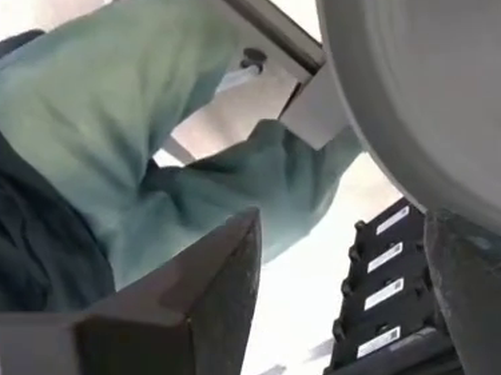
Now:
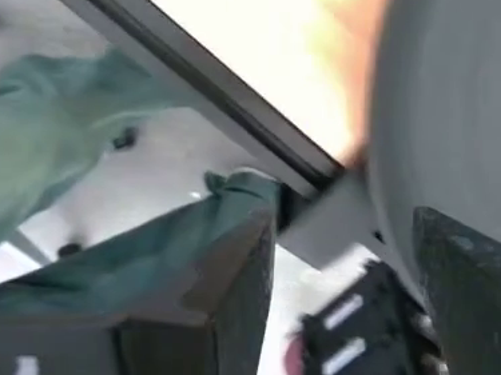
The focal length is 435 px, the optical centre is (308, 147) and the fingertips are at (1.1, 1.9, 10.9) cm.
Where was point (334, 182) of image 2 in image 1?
[322, 67]
